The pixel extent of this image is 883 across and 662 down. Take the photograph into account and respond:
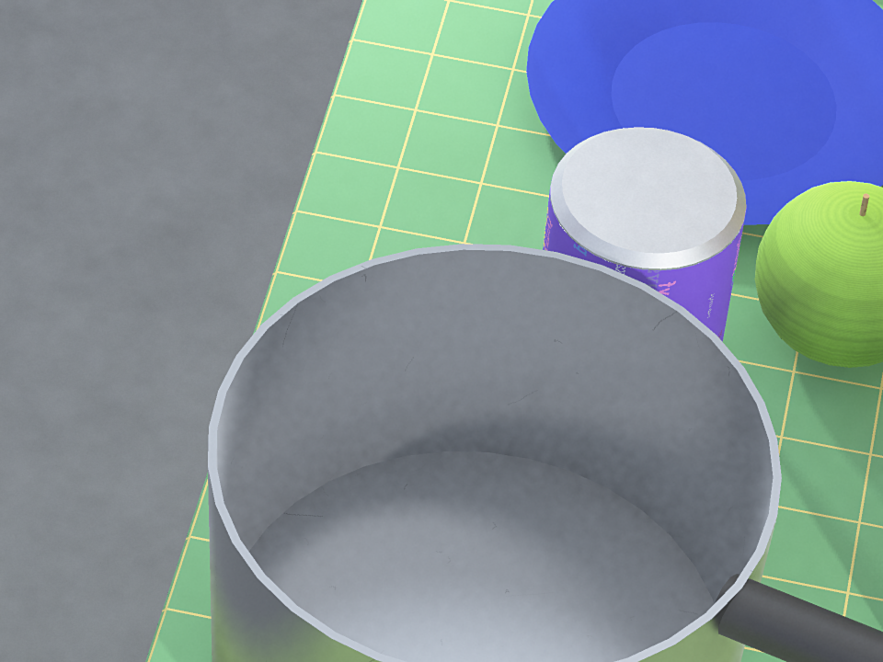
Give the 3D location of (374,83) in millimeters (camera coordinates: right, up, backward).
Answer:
(-29, 106, -1528)

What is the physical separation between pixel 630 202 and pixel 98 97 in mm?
1496

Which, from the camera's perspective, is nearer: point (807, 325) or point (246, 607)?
point (246, 607)

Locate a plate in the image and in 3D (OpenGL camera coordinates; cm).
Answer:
(723, 84), at (12.1, 10.6, -153.4)

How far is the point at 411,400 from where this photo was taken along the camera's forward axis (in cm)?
136.1

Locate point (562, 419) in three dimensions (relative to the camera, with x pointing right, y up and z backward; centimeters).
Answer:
(4.6, -3.4, -136.5)

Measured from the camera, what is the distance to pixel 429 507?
136.7cm

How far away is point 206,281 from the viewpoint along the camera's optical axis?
2.663m

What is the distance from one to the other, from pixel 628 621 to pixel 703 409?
0.089 metres

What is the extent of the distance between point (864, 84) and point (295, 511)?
1.114 feet

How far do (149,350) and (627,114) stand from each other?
3.737 feet

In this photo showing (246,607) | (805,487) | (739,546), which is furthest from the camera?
(805,487)

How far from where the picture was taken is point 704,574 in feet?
4.425

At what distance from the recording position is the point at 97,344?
102.95 inches

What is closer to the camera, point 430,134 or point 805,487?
point 805,487

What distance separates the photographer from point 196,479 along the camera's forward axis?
2.535 m

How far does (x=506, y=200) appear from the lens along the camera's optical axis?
148.5cm

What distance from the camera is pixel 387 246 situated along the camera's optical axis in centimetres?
146.4
